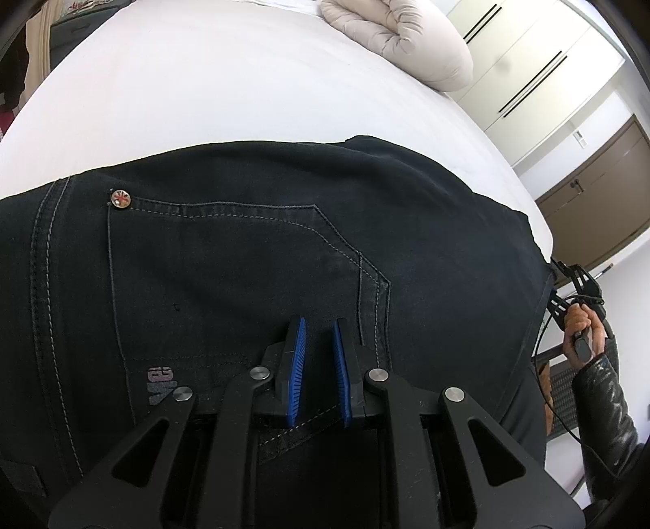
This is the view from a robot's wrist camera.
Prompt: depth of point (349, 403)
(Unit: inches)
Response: 2.7 in

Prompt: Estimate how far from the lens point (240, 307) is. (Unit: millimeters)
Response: 108 mm

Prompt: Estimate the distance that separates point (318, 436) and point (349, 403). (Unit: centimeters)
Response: 5.2 cm

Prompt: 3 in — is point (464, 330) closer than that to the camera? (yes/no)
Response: No

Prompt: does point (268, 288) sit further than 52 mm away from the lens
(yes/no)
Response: Yes

